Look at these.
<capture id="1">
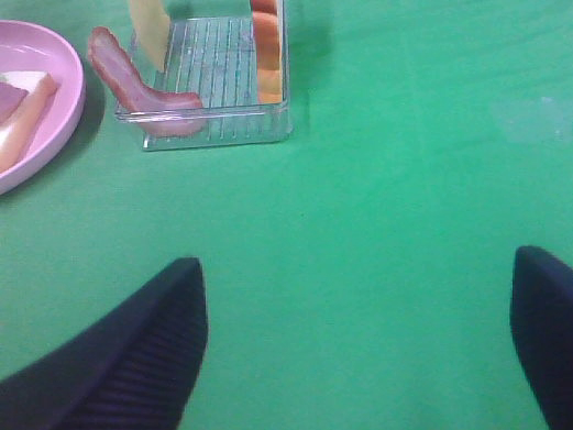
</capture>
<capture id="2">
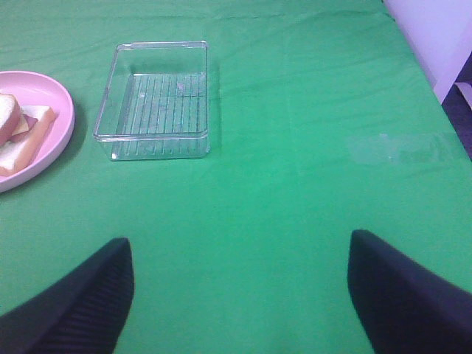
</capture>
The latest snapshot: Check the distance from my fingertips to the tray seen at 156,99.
44.6 centimeters

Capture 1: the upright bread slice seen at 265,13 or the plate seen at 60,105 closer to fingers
the upright bread slice

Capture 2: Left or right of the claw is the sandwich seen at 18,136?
left

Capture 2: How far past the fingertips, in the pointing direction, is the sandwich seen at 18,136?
33.2 centimeters

